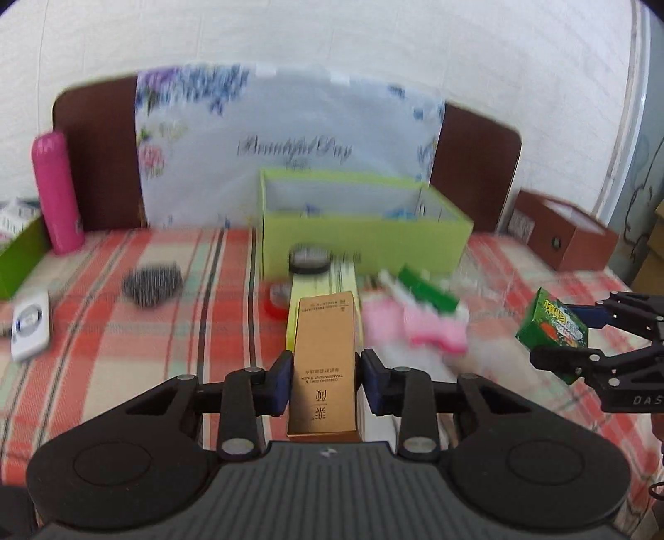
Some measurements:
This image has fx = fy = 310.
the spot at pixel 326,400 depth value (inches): 4.8
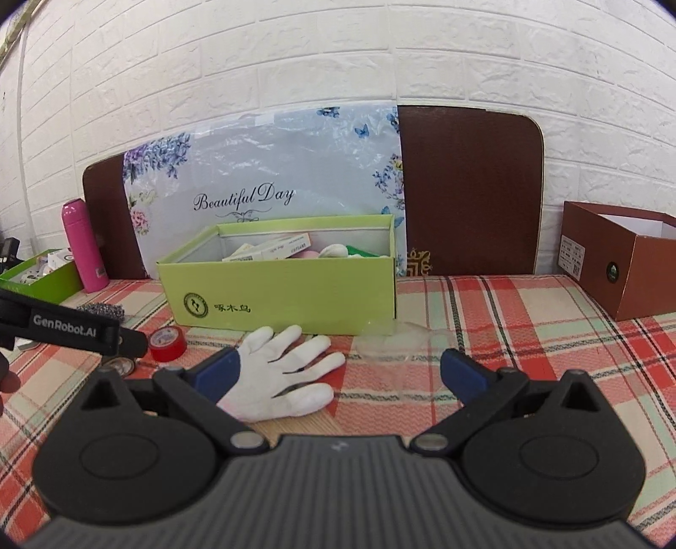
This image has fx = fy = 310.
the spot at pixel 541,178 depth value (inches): 14.7
